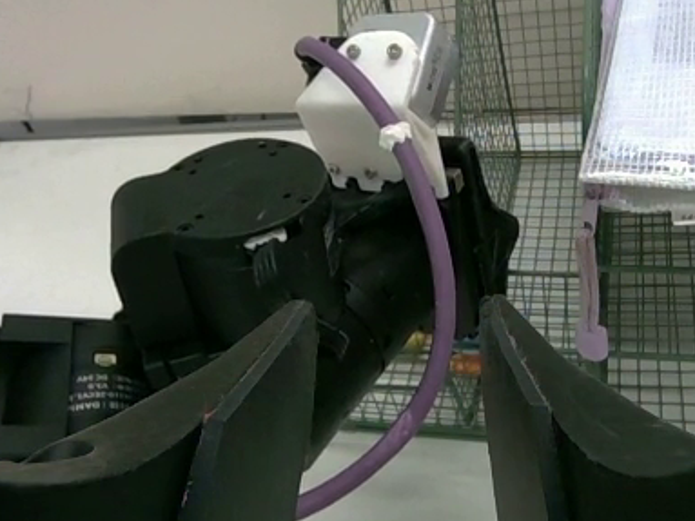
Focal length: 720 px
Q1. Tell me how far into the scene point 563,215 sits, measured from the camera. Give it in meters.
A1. 0.574

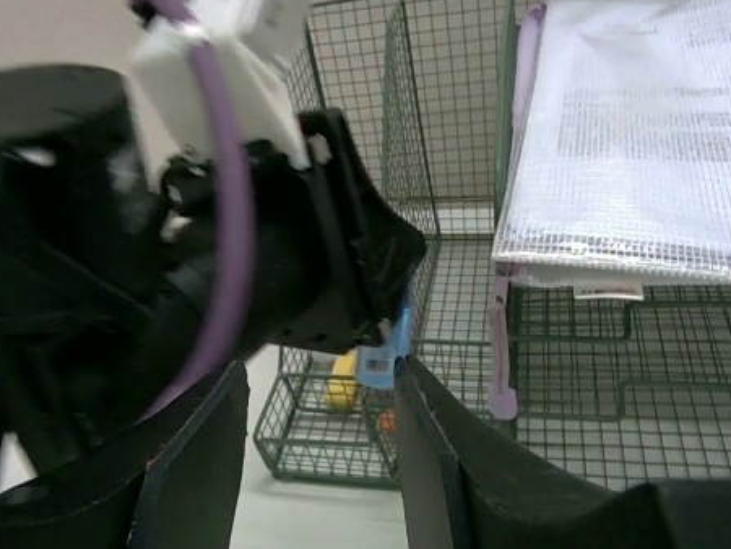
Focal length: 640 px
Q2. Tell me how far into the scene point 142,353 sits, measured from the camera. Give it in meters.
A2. 0.182

